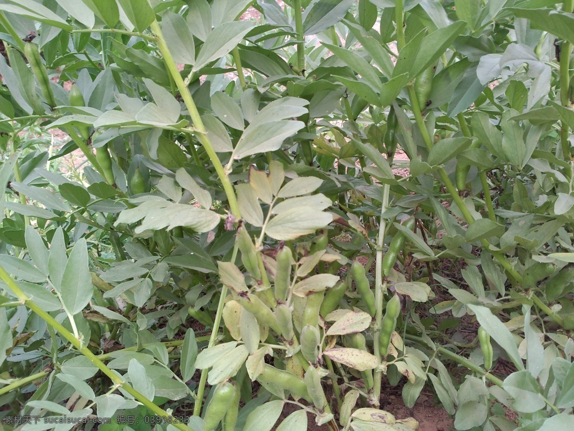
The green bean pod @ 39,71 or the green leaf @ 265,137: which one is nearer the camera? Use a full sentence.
Measured from the camera, the closer of the green bean pod @ 39,71 and the green leaf @ 265,137 is the green leaf.
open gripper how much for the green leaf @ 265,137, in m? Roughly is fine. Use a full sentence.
The span of the green leaf @ 265,137 from edge to edge is 0.03 m.
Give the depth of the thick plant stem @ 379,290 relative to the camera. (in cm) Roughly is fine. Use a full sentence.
In camera coordinates, the thick plant stem @ 379,290 has a depth of 68 cm.
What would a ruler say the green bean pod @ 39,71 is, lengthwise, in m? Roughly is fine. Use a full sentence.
The physical length of the green bean pod @ 39,71 comes to roughly 0.09 m.
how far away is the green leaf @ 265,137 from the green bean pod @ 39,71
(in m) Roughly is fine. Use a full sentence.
In the real scene, the green bean pod @ 39,71 and the green leaf @ 265,137 are separated by 0.32 m, point to point.
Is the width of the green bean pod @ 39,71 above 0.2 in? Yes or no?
yes
